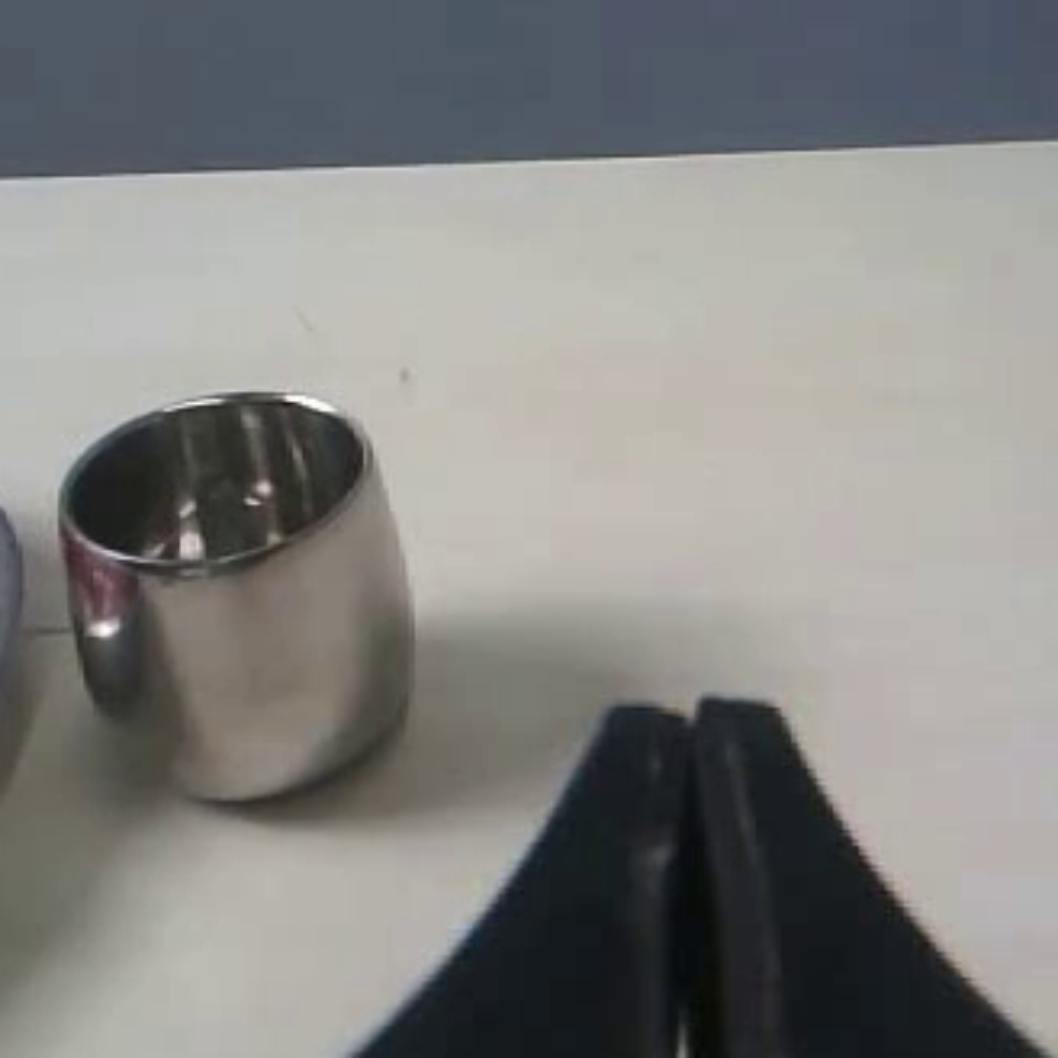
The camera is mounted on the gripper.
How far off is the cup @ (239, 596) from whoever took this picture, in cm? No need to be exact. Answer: 33
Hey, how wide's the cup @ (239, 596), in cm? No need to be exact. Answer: 7
